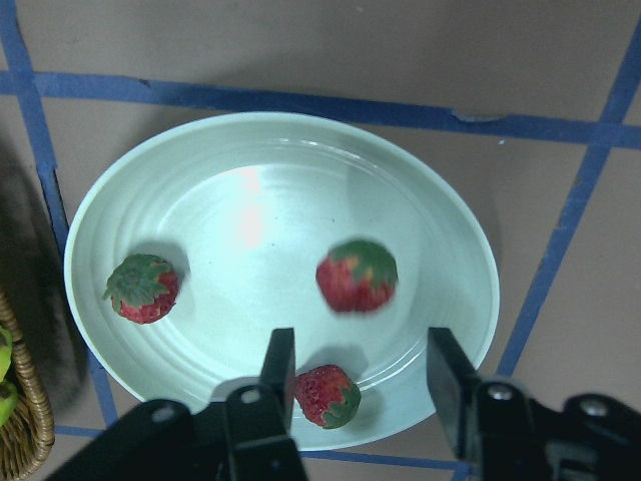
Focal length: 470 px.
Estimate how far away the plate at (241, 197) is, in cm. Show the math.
Physical size: about 18.7 cm
Opposite edges: (78, 211), (491, 338)
Size in the image = sqrt((491 - 78)^2 + (338 - 211)^2) = 432 px
Distance from the camera = focal length * physical size / size in the image = 470 * 18.7 / 432 = 20.3 cm
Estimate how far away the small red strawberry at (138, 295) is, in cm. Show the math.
Physical size: about 3.1 cm
Opposite edges: (128, 318), (158, 257)
Size in the image = sqrt((158 - 128)^2 + (318 - 257)^2) = 68 px
Distance from the camera = focal length * physical size / size in the image = 470 * 3.1 / 68 = 21.4 cm
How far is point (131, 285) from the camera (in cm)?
21.0
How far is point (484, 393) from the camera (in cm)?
11.0
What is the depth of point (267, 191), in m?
0.201
